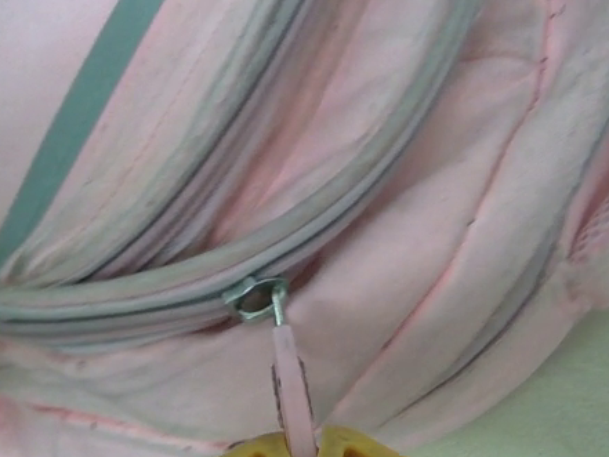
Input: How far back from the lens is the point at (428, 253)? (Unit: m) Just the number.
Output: 0.13
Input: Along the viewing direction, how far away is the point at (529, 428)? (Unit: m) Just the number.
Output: 0.19
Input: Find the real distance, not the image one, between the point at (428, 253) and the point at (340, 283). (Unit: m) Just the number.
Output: 0.02
